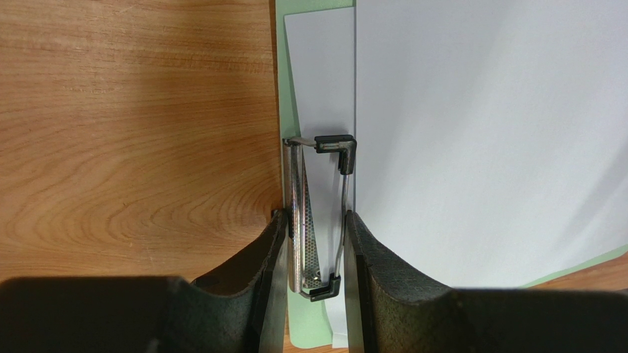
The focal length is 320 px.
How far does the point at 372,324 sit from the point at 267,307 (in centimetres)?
2.3

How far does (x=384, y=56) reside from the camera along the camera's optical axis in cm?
12.6

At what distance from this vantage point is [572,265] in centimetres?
28.9

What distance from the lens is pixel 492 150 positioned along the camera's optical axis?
0.17 meters

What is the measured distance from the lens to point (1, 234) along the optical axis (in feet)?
0.38

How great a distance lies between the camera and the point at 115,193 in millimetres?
121

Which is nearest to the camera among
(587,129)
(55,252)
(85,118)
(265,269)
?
(265,269)

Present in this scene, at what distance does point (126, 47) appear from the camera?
3.84 inches

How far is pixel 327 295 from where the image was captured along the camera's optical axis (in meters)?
0.17

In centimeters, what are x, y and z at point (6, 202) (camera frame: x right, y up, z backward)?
(-10.4, -0.9, -11.0)

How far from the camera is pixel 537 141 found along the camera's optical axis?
182 millimetres

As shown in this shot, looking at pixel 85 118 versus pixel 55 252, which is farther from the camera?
pixel 55 252

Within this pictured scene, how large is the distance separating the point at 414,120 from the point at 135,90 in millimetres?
111

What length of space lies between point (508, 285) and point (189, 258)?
0.25 meters

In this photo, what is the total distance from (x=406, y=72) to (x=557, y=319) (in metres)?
0.12

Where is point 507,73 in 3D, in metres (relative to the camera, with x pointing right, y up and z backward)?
(0.092, 0.049, -0.151)

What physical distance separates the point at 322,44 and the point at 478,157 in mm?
110

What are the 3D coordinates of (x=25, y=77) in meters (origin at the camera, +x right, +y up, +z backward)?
(-0.083, 0.028, -0.094)

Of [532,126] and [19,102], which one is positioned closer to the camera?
[19,102]

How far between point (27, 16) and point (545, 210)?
0.923ft

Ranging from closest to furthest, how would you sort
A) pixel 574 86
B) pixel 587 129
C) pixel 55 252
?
pixel 55 252 < pixel 574 86 < pixel 587 129

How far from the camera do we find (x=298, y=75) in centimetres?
11.9

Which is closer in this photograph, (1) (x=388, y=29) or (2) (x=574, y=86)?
(1) (x=388, y=29)
